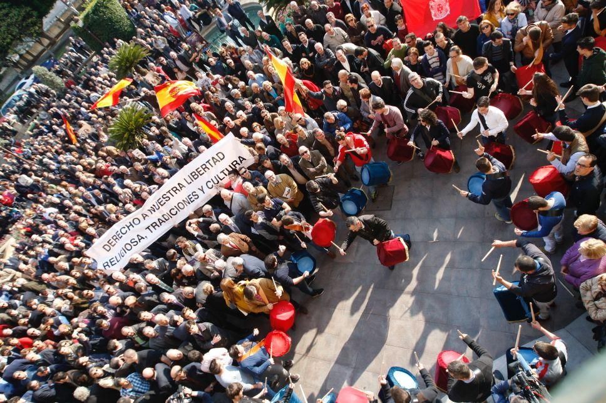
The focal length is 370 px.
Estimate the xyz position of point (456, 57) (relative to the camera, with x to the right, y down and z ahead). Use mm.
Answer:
(3256, -3057, 7938)

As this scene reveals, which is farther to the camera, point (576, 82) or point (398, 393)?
point (576, 82)

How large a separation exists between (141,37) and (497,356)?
24145 millimetres

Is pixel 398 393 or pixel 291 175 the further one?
pixel 291 175

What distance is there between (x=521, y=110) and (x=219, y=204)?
24.6 feet

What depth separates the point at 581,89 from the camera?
596 centimetres

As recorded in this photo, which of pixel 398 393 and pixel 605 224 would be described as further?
pixel 605 224

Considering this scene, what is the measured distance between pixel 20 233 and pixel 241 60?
1244 centimetres

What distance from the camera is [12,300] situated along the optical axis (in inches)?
461

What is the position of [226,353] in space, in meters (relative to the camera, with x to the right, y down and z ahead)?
(-1.38, 2.75, 6.72)

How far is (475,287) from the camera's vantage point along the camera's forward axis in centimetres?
684

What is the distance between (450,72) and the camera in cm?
831

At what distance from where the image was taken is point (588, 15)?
287 inches

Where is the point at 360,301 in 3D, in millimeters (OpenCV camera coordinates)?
(1236, 2131, 7961)

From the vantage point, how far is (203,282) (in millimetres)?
7832

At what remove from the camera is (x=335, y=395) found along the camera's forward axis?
6.54 metres

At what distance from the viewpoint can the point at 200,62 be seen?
637 inches

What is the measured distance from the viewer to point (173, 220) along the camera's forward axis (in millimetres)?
9391

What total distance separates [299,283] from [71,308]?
21.6 feet

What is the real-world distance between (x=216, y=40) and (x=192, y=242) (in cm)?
1308

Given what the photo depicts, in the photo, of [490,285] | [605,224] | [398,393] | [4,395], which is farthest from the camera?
[4,395]

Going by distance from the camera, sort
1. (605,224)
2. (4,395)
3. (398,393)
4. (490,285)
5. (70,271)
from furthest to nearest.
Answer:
(70,271), (4,395), (490,285), (605,224), (398,393)

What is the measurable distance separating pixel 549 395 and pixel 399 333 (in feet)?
9.67
